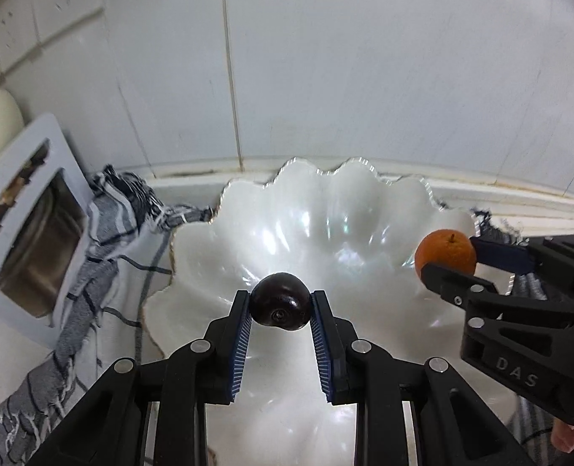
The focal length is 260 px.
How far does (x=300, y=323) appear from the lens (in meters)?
0.111

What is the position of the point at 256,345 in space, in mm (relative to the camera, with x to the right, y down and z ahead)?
(-23, 87, 186)

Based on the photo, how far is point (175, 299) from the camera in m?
0.160

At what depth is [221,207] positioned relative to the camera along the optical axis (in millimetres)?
203

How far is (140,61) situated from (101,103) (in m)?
0.065

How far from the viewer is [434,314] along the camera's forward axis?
0.201 meters

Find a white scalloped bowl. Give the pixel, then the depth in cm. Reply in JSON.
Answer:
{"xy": [325, 215], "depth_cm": 24.5}

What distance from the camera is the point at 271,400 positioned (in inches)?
6.29

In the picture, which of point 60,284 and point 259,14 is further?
point 60,284

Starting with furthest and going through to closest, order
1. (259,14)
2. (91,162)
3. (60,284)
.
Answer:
(91,162), (60,284), (259,14)

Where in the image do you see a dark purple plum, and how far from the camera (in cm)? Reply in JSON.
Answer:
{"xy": [281, 302], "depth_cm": 10.8}

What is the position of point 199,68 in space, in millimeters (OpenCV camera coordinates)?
(-73, -139, 178)

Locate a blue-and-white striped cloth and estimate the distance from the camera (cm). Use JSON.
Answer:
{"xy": [110, 249], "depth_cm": 22.3}

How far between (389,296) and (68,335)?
0.987 feet

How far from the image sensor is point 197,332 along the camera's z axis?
0.533 ft

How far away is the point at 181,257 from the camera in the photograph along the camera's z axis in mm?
173

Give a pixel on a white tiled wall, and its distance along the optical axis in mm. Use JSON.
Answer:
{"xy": [367, 72], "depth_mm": 184}

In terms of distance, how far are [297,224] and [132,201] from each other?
0.173 meters

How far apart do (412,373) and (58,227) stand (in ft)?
1.044

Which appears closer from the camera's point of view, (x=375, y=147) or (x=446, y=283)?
(x=446, y=283)

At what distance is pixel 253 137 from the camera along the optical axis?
0.238 metres
